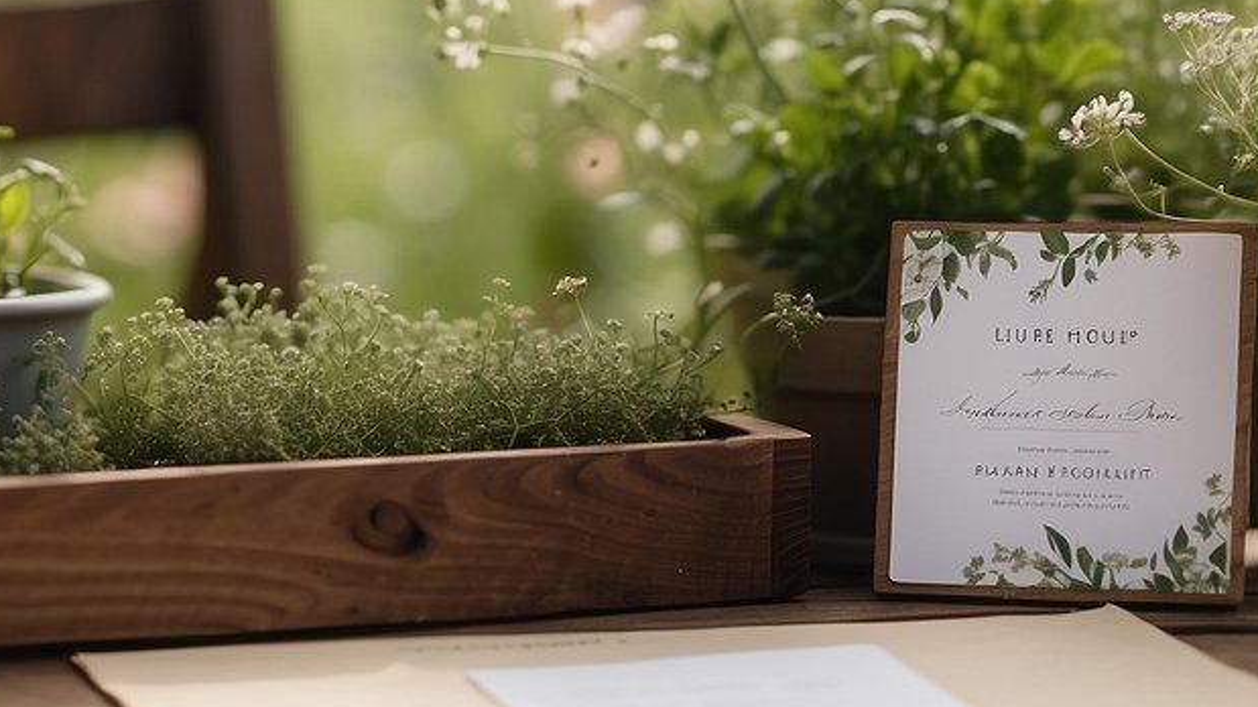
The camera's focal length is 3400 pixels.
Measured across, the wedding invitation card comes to 5.1 in.
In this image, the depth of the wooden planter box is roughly 40.0 in.
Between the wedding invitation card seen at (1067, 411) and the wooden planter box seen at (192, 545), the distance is 11.1 in.
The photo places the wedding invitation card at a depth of 42.7 in.
